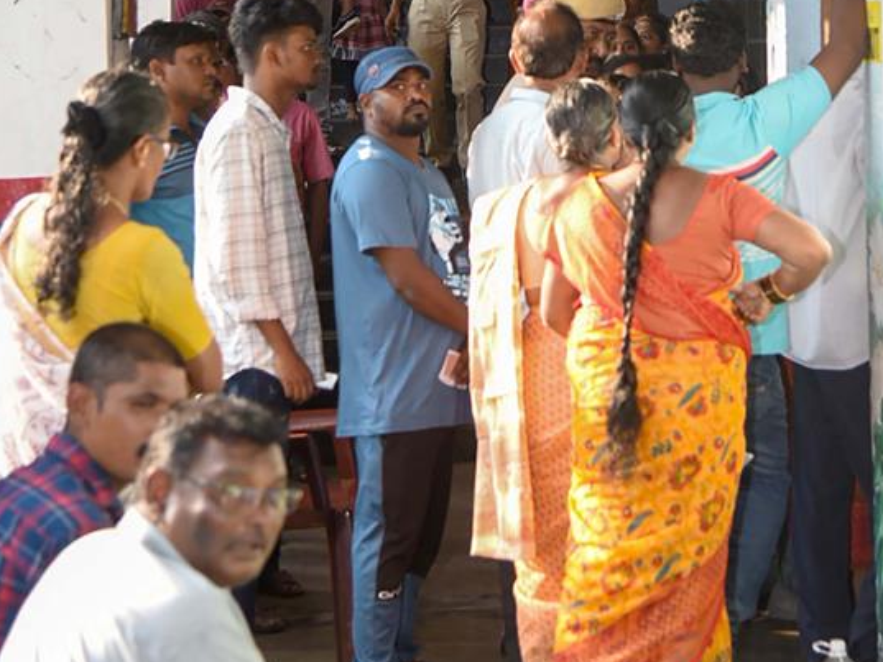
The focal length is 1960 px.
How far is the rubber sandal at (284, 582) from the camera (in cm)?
642.2
